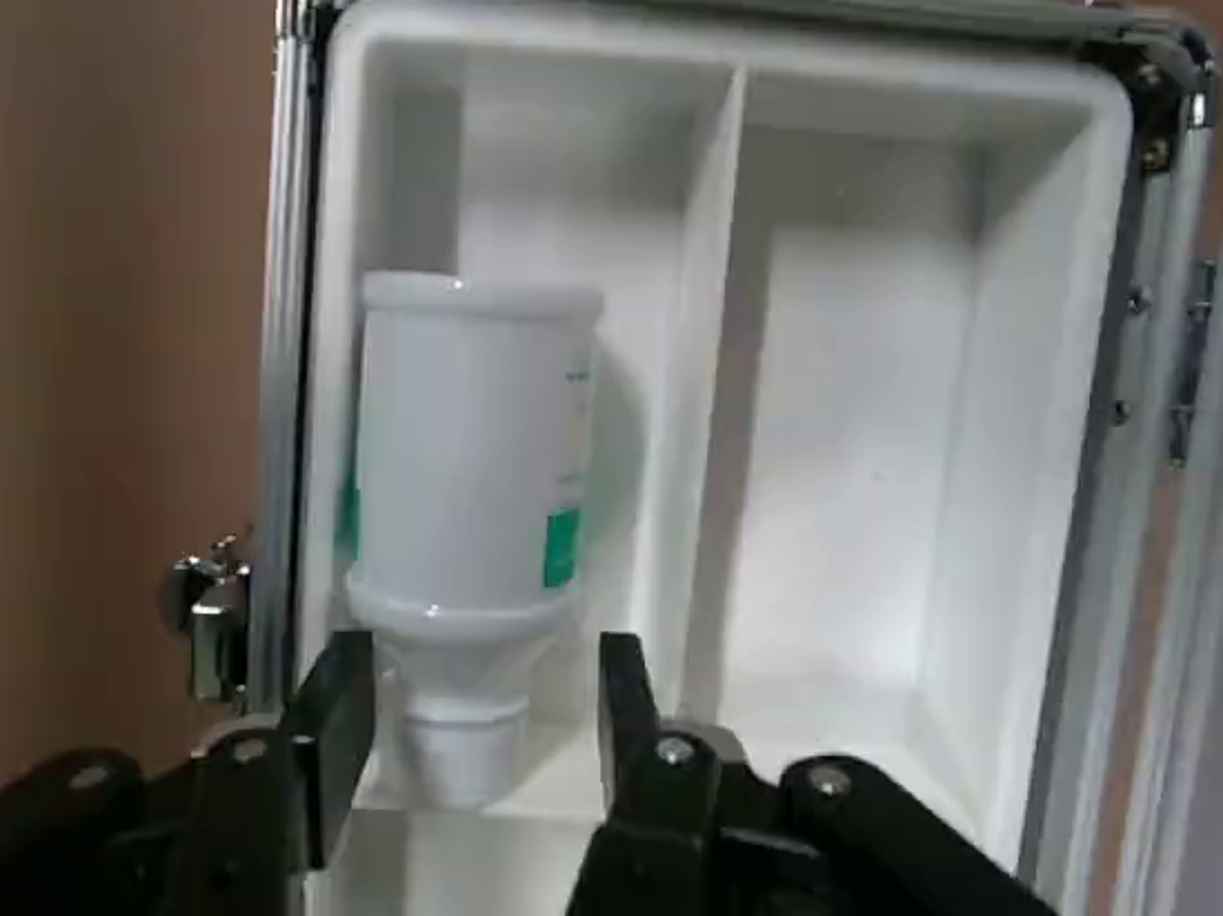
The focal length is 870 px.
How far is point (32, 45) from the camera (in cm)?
25.3
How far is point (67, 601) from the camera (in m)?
0.272
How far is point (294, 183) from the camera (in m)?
0.146
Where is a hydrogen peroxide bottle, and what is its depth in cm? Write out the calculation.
Location: (465, 496)
Opposite edges: (446, 804), (482, 285)
Apparent size = √((482 − 446)² + (804 − 285)²) = 520 px
Real size ≈ 9.7 cm
Depth = focal length × real size ÷ apparent size = 870 × 9.7 ÷ 520 = 16.2 cm
